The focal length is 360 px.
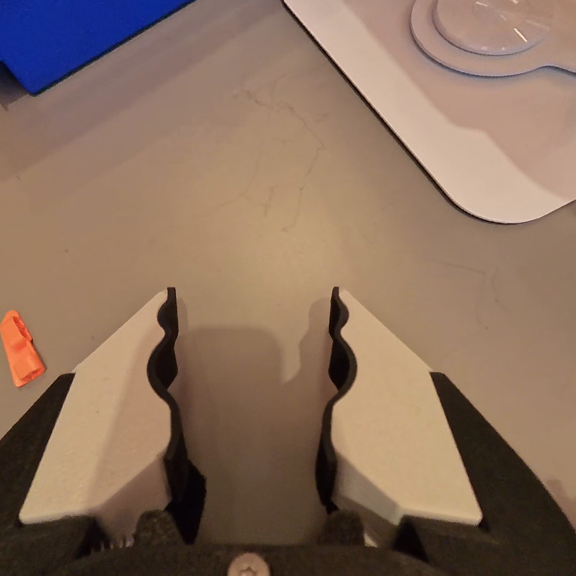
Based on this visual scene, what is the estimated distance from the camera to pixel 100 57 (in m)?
0.241

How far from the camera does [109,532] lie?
5.6cm

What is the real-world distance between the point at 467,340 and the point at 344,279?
5.9cm

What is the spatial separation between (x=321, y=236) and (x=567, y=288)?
0.110 m

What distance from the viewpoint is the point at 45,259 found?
0.181 m

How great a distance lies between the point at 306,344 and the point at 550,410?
0.329ft

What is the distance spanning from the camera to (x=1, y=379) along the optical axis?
15.5 cm

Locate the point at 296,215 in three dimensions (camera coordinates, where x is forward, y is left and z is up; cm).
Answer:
(19.2, -0.3, 3.5)

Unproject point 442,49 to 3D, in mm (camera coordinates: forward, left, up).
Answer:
(225, -82, 128)

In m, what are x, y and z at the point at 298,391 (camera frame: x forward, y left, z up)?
(0.155, -0.003, -0.046)

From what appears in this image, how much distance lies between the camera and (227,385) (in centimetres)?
15.5

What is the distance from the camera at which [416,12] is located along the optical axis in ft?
0.777

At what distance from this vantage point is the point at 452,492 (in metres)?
0.064

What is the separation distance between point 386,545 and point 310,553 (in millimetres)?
23

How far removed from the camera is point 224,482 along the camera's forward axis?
13.9 cm

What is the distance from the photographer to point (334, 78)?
0.230m
